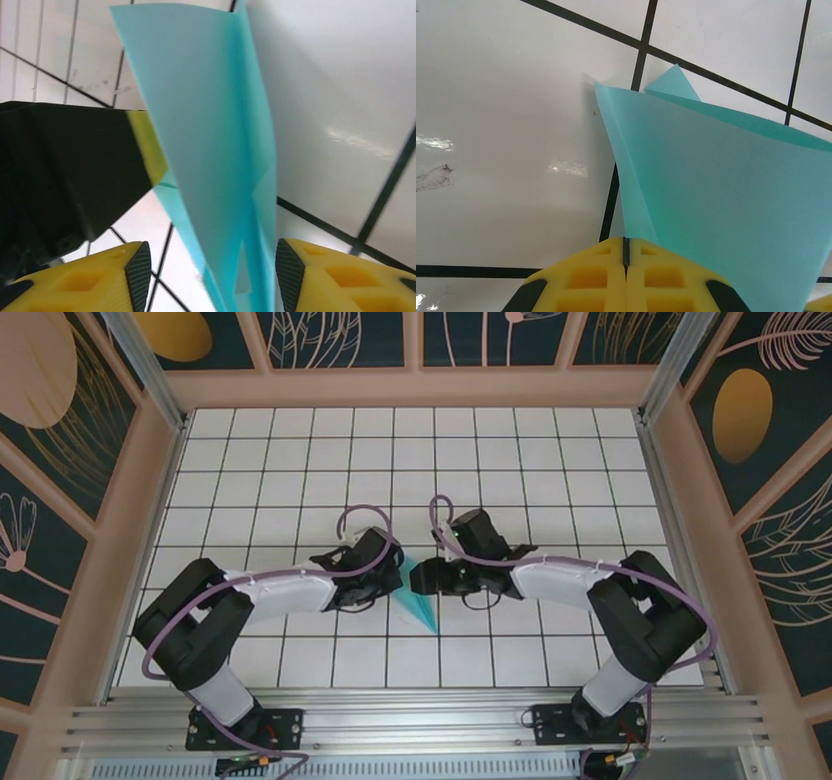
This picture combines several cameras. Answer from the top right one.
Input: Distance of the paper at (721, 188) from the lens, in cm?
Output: 12.9 cm
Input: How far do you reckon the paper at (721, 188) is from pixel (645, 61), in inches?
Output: 2.8 in
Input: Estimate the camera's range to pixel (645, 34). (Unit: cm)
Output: 11.2 cm
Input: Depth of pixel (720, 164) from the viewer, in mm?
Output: 129 mm
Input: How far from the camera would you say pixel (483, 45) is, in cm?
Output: 8.8 cm
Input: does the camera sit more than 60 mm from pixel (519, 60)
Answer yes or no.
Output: yes
